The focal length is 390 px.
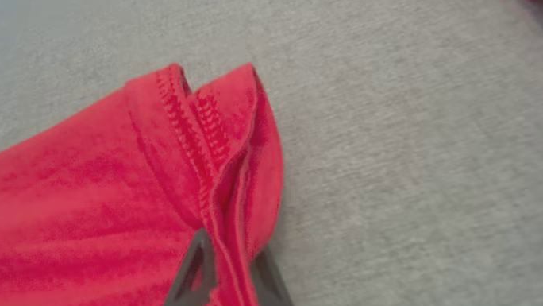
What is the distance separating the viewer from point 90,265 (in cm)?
9.3

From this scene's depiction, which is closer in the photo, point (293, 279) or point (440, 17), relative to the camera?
point (293, 279)

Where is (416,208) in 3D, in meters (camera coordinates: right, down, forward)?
(0.034, 0.013, 0.097)

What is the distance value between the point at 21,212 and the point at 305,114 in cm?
9.1

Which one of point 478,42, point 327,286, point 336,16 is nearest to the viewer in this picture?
point 327,286

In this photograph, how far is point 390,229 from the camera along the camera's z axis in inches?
3.71

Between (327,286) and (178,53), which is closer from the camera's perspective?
(327,286)

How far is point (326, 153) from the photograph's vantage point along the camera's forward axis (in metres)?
0.113

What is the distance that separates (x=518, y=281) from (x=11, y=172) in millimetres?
140

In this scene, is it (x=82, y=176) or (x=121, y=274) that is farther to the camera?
(x=82, y=176)

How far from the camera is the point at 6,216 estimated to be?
106 millimetres

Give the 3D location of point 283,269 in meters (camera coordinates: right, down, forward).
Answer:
(0.003, 0.027, 0.091)

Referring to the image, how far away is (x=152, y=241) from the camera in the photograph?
9.6cm

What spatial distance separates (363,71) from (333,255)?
0.222 feet

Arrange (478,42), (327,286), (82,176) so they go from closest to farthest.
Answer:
(327,286), (82,176), (478,42)

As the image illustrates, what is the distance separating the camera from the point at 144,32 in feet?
0.603

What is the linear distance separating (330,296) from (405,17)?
109 mm

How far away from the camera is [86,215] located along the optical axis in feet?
0.337

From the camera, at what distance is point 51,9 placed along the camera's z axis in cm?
24.3

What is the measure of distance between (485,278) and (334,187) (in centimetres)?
3.9

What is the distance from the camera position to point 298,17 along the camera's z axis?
0.166 meters

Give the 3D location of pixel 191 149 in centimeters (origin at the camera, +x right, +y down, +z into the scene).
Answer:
(-2.2, -0.1, 10.7)
